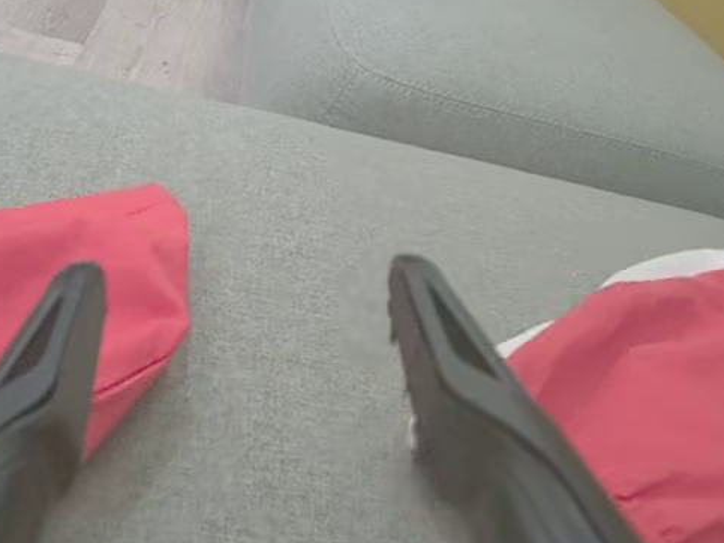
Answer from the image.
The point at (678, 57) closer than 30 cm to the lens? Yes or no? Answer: No
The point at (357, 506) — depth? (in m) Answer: Depth: 0.230 m.
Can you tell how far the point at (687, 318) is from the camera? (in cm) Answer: That's 32.9 cm.
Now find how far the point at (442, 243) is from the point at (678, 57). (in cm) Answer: Straight line: 62.2 cm.
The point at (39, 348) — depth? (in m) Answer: The depth is 0.085 m.
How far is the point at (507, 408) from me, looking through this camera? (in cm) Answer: I'd estimate 8.1 cm.
